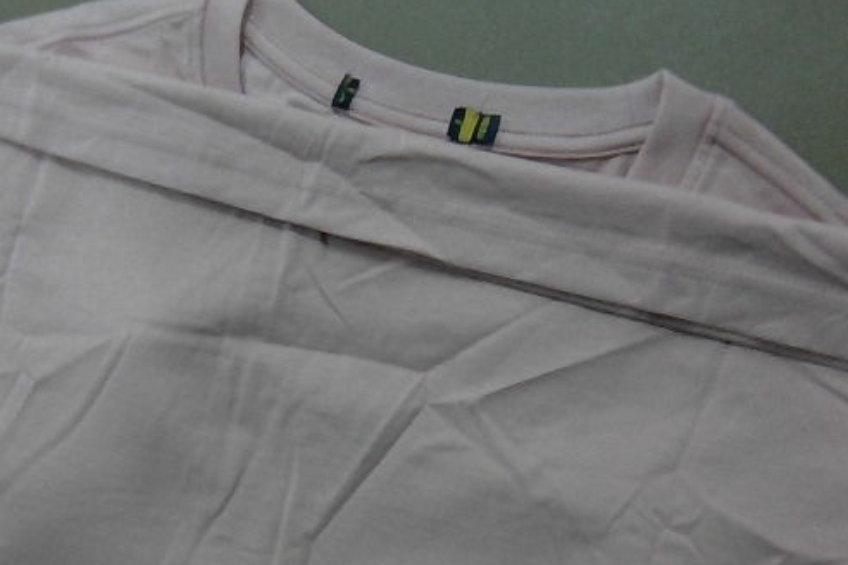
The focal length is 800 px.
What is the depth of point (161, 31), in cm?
31.4
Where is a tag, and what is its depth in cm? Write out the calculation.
Position in the image: (471, 126)
Edge pixels: (451, 122), (494, 132)
Size in the image = √((494 − 451)² + (132 − 122)²) = 44 px
True size ≈ 1.6 cm
Distance = focal length × true size ÷ size in the image = 800 × 1.6 ÷ 44 = 29.1 cm
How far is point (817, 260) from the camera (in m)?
0.25
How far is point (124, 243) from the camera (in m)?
0.32
